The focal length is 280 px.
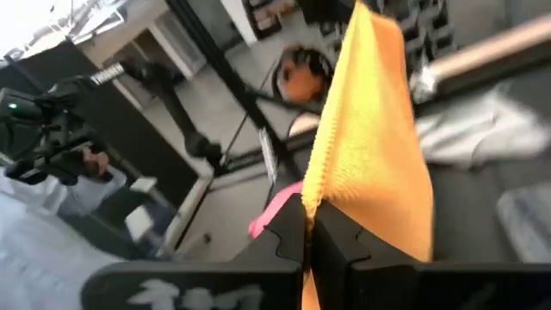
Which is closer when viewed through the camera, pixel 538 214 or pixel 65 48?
pixel 538 214

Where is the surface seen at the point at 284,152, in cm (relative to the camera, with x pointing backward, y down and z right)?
(-84.2, -1.2, 2.3)

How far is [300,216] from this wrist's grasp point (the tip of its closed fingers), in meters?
0.03

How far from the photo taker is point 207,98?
5097 millimetres

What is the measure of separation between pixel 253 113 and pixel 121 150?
1985 millimetres

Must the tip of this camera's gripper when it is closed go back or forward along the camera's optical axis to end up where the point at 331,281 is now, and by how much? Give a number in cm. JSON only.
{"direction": "back", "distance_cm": 3.7}

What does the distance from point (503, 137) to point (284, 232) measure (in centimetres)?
57.5

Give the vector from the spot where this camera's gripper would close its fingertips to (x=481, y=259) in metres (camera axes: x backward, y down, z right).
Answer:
(-0.270, 0.122, 0.271)

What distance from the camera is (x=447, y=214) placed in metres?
0.45

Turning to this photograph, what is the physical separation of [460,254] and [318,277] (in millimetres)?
414

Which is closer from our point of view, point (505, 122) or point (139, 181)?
point (505, 122)

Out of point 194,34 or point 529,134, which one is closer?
point 529,134

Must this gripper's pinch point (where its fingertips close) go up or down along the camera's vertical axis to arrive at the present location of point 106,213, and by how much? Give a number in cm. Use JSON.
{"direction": "down", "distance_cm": 27.5}

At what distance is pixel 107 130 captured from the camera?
7.451 feet

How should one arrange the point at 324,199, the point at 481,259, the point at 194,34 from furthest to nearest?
the point at 194,34, the point at 481,259, the point at 324,199

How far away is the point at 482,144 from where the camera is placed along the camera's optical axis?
1.616 feet

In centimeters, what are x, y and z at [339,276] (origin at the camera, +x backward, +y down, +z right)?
(-6.5, 2.8, 1.5)

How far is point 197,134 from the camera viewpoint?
0.91 metres

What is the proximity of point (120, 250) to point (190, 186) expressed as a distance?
1.54m

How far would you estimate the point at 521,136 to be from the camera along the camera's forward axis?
1.529ft

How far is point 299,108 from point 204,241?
1.79m

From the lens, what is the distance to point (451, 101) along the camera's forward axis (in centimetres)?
62.5

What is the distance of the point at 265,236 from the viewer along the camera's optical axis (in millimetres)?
68

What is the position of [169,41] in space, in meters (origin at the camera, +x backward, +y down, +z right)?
(-4.806, -1.998, -1.866)

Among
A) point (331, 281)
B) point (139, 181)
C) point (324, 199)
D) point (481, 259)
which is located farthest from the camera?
point (139, 181)

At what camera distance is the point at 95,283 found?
35 millimetres

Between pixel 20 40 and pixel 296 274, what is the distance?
3239 millimetres
